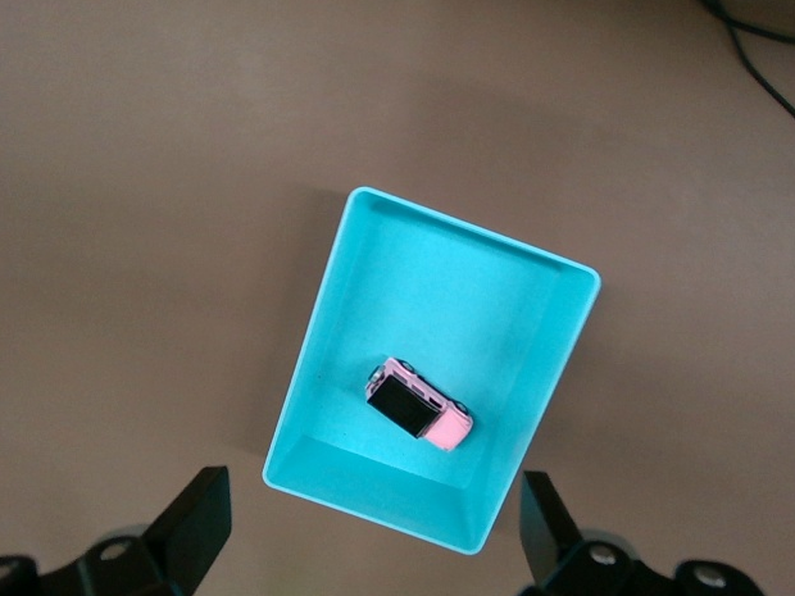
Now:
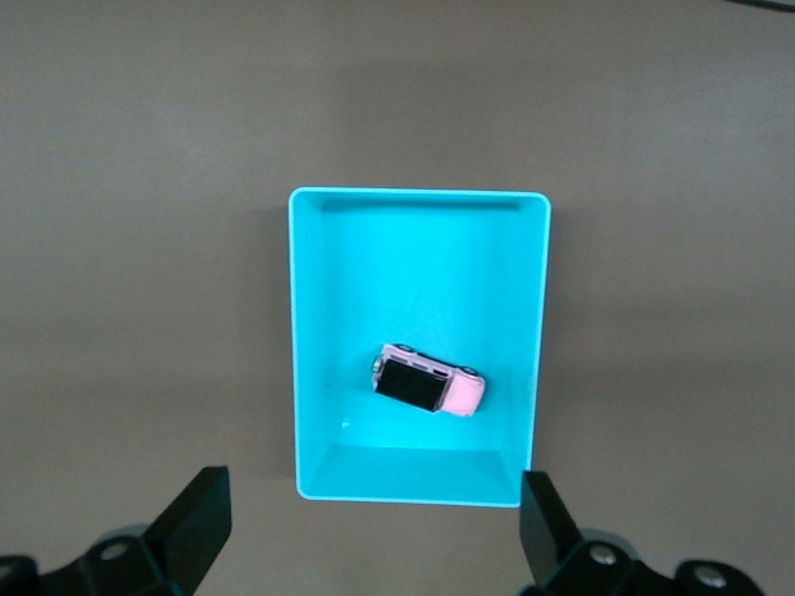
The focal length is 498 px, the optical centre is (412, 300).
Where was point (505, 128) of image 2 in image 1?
[574, 189]
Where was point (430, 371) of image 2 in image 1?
[426, 398]
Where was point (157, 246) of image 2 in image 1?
[194, 188]
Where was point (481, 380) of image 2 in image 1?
[470, 420]
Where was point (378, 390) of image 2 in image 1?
[371, 401]
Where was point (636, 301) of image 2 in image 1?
[640, 392]
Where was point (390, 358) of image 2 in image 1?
[392, 374]
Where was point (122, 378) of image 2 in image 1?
[115, 306]
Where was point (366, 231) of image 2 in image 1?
[407, 242]
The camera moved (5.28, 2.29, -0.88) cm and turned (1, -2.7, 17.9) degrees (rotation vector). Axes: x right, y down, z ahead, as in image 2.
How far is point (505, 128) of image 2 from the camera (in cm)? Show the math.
In image 1: (574, 189)
Lens distortion: small
Corrected for the turn = (574, 189) rotated by (-1, 2.7, -17.9) degrees = (558, 148)
Shift in x = 558 - 505 = 53 px
Pixels from centre = 558 - 412 = 146 px
Depth = (focal length × move right - pixels from centre × move ahead) / shift = (498 × 5.28 - 146 × (-0.88)) / 53 = (2629.44 - (-128.48)) / 53 = 2757.92 / 53 = 52.0 cm
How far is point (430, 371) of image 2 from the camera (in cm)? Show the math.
In image 1: (426, 398)
Lens distortion: small
Corrected for the turn = (426, 398) rotated by (-1, 2.7, -17.9) degrees = (480, 395)
Shift in x = 480 - 430 = 50 px
Pixels from centre = 480 - 412 = 68 px
Depth = (focal length × move right - pixels from centre × move ahead) / shift = (498 × 5.28 - 68 × (-0.88)) / 50 = (2629.44 - (-59.84)) / 50 = 2689.28 / 50 = 53.8 cm
